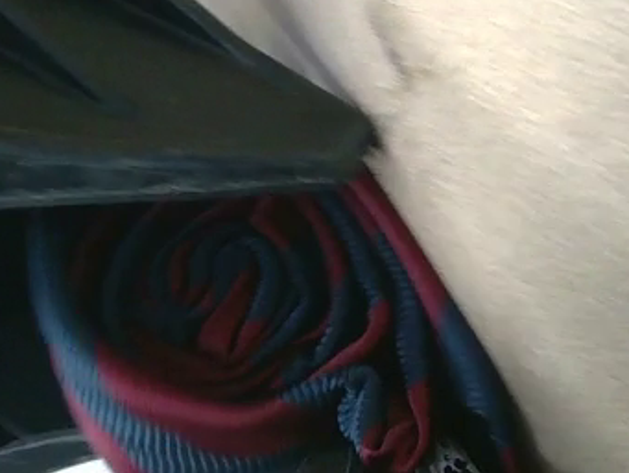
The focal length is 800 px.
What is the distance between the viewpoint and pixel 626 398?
0.087m

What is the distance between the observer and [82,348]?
14.0cm

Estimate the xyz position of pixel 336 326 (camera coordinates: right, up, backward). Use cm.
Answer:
(0.4, -1.5, -13.3)

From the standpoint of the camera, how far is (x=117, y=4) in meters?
0.146

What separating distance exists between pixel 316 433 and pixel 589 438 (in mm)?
46

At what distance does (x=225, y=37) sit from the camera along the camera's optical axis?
137 millimetres

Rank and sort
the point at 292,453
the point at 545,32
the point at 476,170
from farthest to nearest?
the point at 292,453
the point at 476,170
the point at 545,32

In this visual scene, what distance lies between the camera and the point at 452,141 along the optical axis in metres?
0.102

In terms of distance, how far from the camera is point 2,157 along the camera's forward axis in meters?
0.118

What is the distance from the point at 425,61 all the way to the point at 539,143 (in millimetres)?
24

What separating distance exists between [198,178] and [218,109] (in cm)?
1.2

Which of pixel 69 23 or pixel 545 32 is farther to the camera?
pixel 69 23

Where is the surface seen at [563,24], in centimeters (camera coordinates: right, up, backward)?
(2.2, 1.9, -6.9)

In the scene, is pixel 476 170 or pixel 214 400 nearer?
pixel 476 170

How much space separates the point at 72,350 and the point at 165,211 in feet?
0.097

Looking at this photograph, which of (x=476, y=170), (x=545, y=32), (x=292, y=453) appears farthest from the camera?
(x=292, y=453)

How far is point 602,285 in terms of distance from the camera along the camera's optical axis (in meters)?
0.082

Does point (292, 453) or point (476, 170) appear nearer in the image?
point (476, 170)

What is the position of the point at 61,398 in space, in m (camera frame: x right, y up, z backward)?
(-0.053, -0.034, -0.178)

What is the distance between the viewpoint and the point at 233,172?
123mm

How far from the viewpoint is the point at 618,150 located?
2.72 inches

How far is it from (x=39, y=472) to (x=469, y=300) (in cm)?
10.8

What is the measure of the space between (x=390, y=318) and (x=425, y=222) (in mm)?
18
